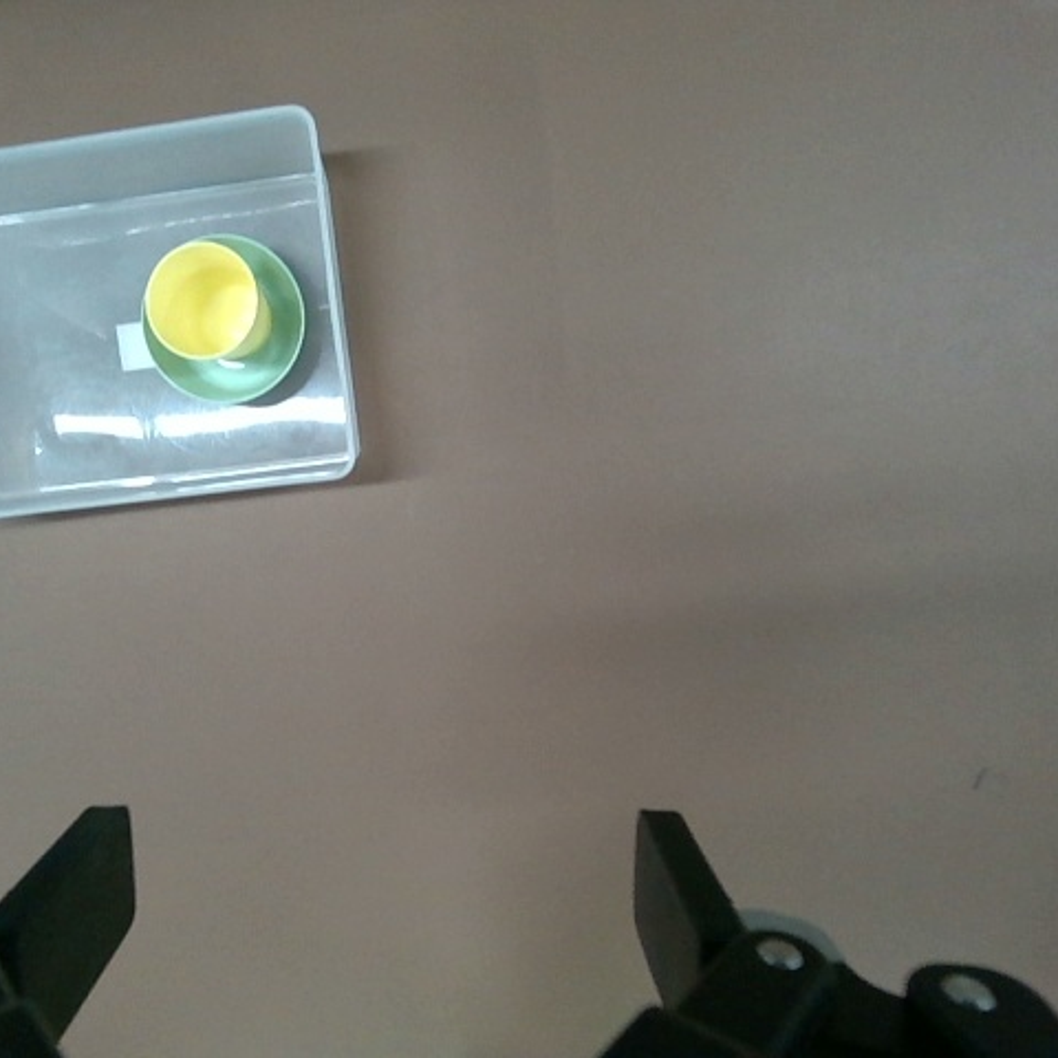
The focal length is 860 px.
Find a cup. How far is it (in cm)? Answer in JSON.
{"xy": [203, 298], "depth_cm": 57.9}
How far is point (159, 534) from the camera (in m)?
0.67
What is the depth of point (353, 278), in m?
0.65
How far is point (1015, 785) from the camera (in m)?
0.67
